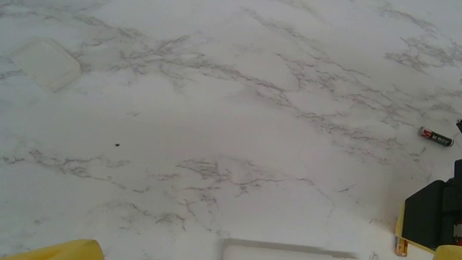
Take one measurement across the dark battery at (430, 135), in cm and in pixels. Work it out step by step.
Physical span ~ 4.2 cm
Edge pixels: (419, 130), (451, 144)
Span in pixels = sqrt((451 - 419)**2 + (144 - 130)**2) = 35 px
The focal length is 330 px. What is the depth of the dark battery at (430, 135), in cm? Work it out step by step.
Depth = focal length * physical span / span in pixels = 330 * 4.2 / 35 = 39.6 cm
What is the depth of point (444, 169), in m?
0.38
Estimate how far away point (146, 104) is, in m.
0.32
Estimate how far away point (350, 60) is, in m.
0.42
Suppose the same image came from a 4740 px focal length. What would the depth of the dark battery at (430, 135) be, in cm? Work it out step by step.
Depth = focal length * physical span / span in pixels = 4740 * 4.2 / 35 = 568.8 cm
